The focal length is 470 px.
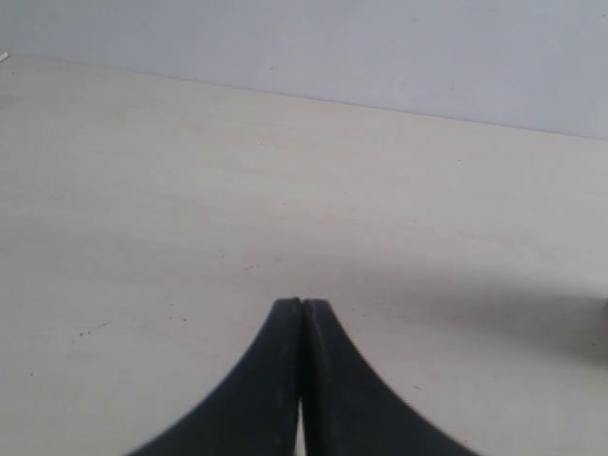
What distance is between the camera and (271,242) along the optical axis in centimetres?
40.8

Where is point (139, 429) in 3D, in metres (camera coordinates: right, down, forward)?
(-0.091, 0.111, 0.269)

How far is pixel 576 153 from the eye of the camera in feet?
2.12

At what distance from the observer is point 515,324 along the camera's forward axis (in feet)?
1.23

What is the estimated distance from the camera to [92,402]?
0.28 m

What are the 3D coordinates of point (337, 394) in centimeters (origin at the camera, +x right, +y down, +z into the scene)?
(0.5, 2.6, 7.7)

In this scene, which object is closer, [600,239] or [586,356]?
[586,356]

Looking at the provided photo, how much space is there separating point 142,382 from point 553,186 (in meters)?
0.50

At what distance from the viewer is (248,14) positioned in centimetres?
58.7

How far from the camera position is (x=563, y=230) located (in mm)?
491

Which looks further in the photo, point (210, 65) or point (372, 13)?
point (210, 65)

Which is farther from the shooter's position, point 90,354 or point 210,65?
point 210,65

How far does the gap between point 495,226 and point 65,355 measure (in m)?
0.39

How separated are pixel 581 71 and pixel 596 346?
16.58 inches

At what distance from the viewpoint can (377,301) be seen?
37.2 cm

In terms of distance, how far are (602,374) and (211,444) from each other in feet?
1.23

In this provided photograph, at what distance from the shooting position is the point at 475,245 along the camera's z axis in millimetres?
449

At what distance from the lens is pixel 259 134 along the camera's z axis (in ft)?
1.83

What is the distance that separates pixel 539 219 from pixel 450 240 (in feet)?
0.40

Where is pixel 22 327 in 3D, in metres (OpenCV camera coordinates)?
(-0.180, 0.063, 0.309)

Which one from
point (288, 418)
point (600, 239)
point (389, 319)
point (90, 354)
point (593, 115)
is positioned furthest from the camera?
point (593, 115)

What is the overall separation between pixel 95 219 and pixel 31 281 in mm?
76

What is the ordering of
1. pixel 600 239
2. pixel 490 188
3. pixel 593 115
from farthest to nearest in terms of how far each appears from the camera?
1. pixel 593 115
2. pixel 490 188
3. pixel 600 239
